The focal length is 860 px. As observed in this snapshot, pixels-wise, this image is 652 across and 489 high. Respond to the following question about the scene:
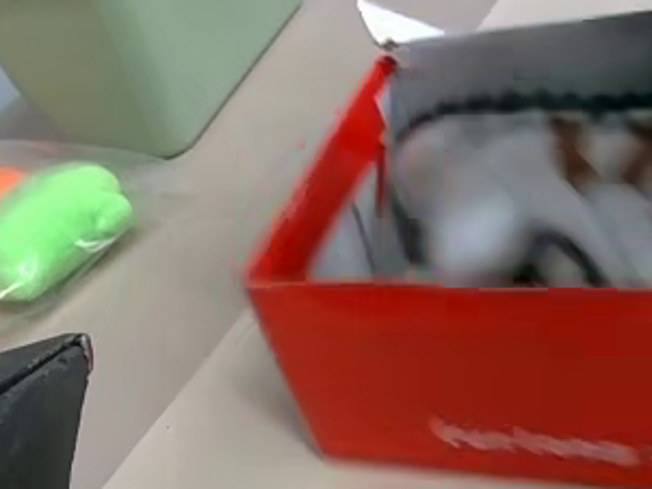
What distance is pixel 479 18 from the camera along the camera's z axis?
55.5 cm

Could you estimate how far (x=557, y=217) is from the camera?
238mm

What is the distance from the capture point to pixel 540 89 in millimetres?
300

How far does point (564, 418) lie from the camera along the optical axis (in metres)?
0.224

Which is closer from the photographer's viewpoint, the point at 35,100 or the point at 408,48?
the point at 408,48

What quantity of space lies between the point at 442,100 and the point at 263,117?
0.229 metres

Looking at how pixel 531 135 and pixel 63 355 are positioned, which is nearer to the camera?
pixel 63 355

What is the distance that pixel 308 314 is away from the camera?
0.229 meters

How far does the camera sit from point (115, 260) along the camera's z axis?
435 mm

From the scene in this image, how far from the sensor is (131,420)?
33.4 centimetres

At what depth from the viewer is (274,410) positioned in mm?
308

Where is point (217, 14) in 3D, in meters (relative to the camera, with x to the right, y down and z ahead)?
(-0.067, -0.140, 0.532)

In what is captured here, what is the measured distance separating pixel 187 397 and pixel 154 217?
0.509 ft

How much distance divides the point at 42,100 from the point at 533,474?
0.386m

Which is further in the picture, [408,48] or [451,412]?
[408,48]

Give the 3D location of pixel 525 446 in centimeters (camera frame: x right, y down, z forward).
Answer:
(5.6, 5.7, 23.8)

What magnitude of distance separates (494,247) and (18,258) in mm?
249

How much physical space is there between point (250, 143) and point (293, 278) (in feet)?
0.850

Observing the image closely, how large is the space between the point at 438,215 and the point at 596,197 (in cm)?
4.7

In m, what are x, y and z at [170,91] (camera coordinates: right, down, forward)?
(-0.089, -0.086, 0.490)

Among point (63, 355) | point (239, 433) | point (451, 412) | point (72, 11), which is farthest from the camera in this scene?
point (72, 11)

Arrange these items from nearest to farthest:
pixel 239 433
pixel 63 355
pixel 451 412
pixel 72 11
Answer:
1. pixel 63 355
2. pixel 451 412
3. pixel 239 433
4. pixel 72 11

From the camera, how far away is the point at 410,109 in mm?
315
